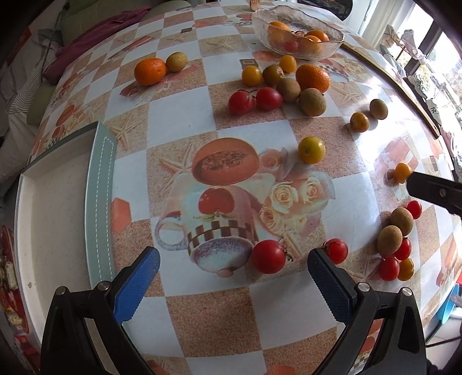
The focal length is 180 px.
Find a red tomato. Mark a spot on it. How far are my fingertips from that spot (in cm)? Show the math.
Where the fingertips would meet: pixel (232, 243), depth ≈ 13.1 cm
Red tomato: pixel (268, 257), depth ≈ 10.4 cm
Ahead = object depth - fingertip depth = 10.4 - 13.1 = -2.7 cm
Right of the fingertips ≈ 2.3 cm
Down from the fingertips ≈ 0.2 cm
Distance = sqrt(ahead^2 + right^2 + down^2) = sqrt((-2.7)^2 + 2.3^2 + 0.2^2) = 3.6 cm
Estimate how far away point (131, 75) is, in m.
0.178
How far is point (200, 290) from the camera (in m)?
0.118
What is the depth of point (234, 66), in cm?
16.8
